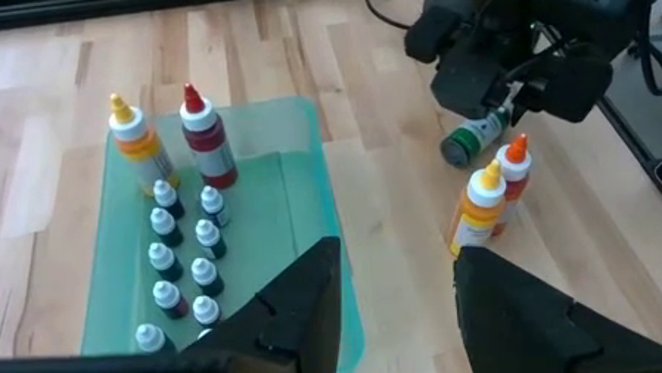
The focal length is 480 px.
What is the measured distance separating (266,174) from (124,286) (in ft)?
0.531

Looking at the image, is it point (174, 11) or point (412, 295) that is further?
point (174, 11)

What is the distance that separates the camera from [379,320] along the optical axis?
39.5 cm

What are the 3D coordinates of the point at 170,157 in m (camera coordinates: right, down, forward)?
(-0.158, -0.029, 0.481)

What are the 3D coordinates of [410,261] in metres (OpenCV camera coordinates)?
(0.071, 0.067, 0.424)

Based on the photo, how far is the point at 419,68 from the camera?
57.0 cm

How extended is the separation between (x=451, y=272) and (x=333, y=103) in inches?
9.16

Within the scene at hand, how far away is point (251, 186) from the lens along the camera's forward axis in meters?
0.477

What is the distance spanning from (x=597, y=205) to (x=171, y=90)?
475 millimetres

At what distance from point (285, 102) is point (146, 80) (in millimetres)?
215

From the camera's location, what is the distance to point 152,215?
0.409 meters

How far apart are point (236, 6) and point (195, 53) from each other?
104 millimetres

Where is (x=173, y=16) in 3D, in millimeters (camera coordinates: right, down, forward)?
(-208, -225, 640)

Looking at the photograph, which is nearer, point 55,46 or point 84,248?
point 84,248

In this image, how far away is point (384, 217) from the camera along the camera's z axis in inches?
17.78

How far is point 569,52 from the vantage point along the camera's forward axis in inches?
14.00

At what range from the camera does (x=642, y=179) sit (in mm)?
463

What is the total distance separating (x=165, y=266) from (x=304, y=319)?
359 millimetres

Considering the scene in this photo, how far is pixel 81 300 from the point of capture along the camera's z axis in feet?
1.363

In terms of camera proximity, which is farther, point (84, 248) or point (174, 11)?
point (174, 11)

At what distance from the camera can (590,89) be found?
37.1 cm
